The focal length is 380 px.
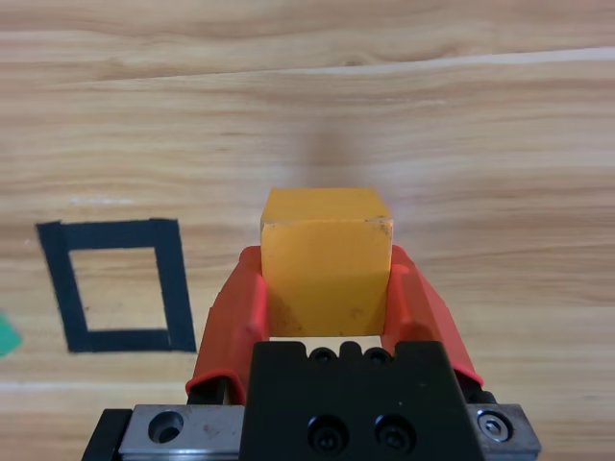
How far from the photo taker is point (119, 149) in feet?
0.781

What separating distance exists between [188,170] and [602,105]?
0.246 meters

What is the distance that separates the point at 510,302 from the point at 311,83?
191 mm

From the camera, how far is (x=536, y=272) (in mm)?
243

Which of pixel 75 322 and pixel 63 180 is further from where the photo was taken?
pixel 75 322

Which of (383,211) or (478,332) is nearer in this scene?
(383,211)

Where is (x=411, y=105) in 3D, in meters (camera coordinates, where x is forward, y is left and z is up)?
(0.219, -0.061, 0.078)

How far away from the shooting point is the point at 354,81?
0.217 meters

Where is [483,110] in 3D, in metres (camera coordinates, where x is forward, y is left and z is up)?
(0.217, -0.102, 0.074)

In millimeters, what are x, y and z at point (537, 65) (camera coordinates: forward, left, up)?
(208, -129, 97)

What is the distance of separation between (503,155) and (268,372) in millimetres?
207

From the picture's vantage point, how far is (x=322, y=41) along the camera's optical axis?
0.212m

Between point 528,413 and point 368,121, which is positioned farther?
point 528,413

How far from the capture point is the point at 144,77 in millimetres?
224

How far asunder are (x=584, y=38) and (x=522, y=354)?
0.652 feet

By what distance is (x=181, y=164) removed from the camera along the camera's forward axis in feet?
0.781

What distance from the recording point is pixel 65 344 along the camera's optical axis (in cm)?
28.4

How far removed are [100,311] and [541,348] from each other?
315 millimetres

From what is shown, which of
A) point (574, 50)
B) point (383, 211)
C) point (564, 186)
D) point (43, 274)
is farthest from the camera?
point (43, 274)

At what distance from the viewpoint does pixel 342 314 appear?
0.127 metres

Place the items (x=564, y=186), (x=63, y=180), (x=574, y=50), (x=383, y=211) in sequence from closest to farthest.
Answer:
(x=383, y=211), (x=574, y=50), (x=564, y=186), (x=63, y=180)

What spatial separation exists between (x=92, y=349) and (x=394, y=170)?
0.256m

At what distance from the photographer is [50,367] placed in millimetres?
291
